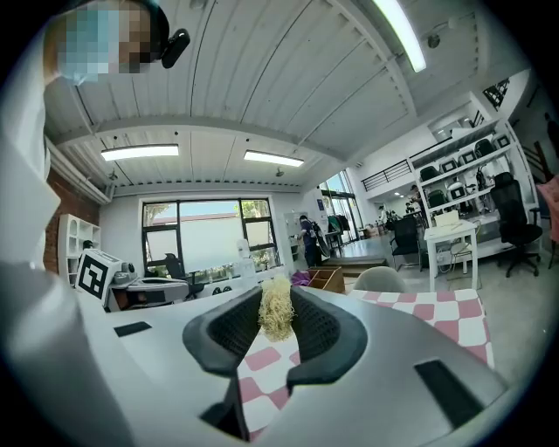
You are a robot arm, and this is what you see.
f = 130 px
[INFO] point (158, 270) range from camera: 241 cm
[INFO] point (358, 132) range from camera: 215 cm
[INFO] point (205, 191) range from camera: 308 cm
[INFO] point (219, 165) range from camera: 255 cm
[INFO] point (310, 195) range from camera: 473 cm
